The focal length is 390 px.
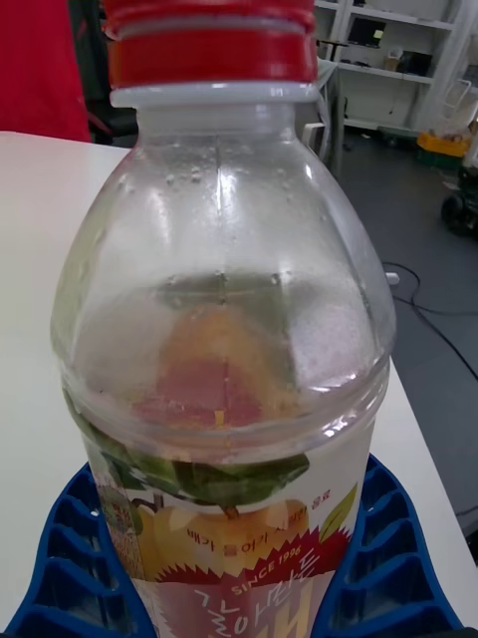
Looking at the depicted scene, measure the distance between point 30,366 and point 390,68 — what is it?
16.412 ft

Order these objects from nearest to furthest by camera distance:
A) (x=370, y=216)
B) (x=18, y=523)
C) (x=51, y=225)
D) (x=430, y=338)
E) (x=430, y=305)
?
(x=18, y=523), (x=51, y=225), (x=430, y=338), (x=430, y=305), (x=370, y=216)

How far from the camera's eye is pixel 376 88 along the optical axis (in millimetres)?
4330

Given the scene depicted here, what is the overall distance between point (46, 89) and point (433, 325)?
67.29 inches

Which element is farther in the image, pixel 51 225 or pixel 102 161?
pixel 102 161

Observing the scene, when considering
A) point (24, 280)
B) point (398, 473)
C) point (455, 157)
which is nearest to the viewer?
point (398, 473)

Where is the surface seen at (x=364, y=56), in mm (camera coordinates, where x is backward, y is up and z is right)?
(-3998, 2727, 1311)

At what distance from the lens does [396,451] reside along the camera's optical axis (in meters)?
0.25

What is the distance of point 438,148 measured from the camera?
4212 millimetres

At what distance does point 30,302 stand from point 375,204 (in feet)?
10.03

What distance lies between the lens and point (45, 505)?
0.623ft

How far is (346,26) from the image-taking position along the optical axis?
381.6 centimetres

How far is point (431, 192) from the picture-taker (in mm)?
3398

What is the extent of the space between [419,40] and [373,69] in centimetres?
50.6

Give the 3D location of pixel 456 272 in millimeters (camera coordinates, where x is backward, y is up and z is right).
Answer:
(-2244, 279, 1262)

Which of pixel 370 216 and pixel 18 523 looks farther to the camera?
pixel 370 216

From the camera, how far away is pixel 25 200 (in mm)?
458

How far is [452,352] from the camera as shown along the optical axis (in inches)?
64.88

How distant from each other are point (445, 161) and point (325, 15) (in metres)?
1.93

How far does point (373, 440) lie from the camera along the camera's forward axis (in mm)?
251

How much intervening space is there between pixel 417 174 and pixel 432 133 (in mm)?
881

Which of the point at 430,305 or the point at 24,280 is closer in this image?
the point at 24,280

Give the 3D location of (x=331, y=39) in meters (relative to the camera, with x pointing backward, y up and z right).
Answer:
(-3.879, 2.816, 0.934)
